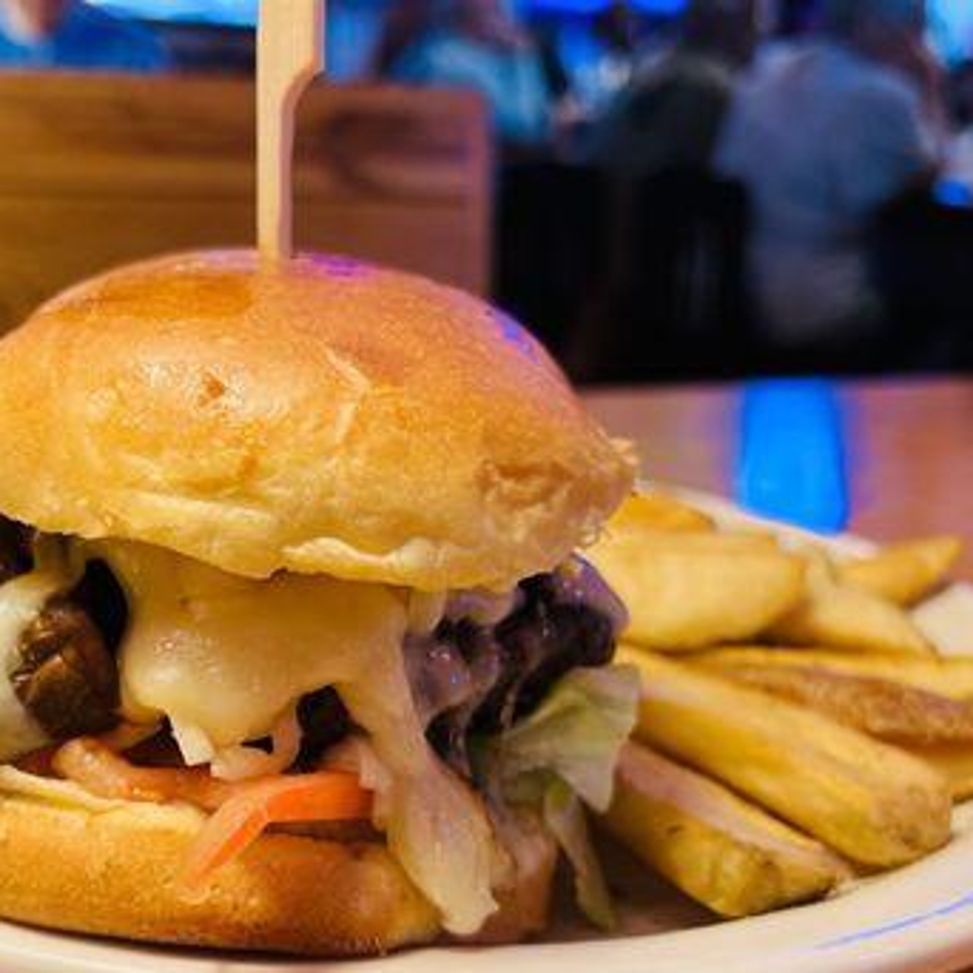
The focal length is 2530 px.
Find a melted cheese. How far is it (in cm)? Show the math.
Position in the image: (288, 658)
Endpoints: (106, 541), (502, 857)
Size in pixels = √((502 - 106)² + (857 - 541)²) = 507 px
Actual size ≈ 7.8 cm
Depth = focal length · actual size / size in pixels = 2530 · 7.8 / 507 = 38.9 cm
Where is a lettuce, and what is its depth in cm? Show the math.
Position in the image: (567, 766)
Endpoints: (570, 672), (581, 911)
Size in pixels = √((581 - 570)² + (911 - 672)²) = 239 px
Actual size ≈ 4.0 cm
Depth = focal length · actual size / size in pixels = 2530 · 4.0 / 239 = 42.3 cm
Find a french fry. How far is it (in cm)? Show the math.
Position in the image: (795, 763)
Endpoints: (618, 658), (945, 837)
Size in pixels = √((945 - 618)² + (837 - 658)²) = 373 px
Actual size ≈ 6.4 cm
Depth = focal length · actual size / size in pixels = 2530 · 6.4 / 373 = 43.4 cm
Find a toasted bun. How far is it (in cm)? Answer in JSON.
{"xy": [277, 422], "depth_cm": 38.0}
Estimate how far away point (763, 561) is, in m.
0.500
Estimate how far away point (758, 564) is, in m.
0.499
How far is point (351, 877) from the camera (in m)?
0.381
